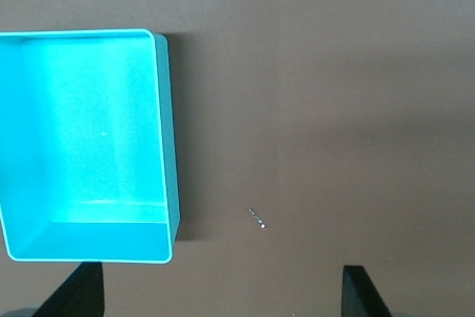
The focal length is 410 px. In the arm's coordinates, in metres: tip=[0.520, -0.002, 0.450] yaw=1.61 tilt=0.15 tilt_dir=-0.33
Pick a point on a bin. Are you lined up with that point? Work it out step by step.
Bin: at (166, 132)
Going straight down, the gripper lands at: (257, 114)
Gap right in the picture ≈ -0.118 m
Gap up in the picture ≈ -0.016 m
Picture right, in the arm's axes = (cos(yaw), sin(yaw)) = (cos(1.61), sin(1.61)) = (-0.039, 0.999)
Picture up, in the arm's axes = (-sin(yaw), cos(yaw)) = (-0.999, -0.039)
Move = gap right * picture right + gap up * picture up = -0.118 * (-0.039, 0.999) + (-0.016) * (-0.999, -0.039) = (0.021, -0.117) m
Target = tip + move = (0.520, -0.002) + (0.021, -0.117) = (0.541, -0.119) m
Distance to move = sqrt(0.021^2 + (-0.117)^2) = 0.119 m
Lined up (within 0.02 m)? 0.119 >= 0.02, so no
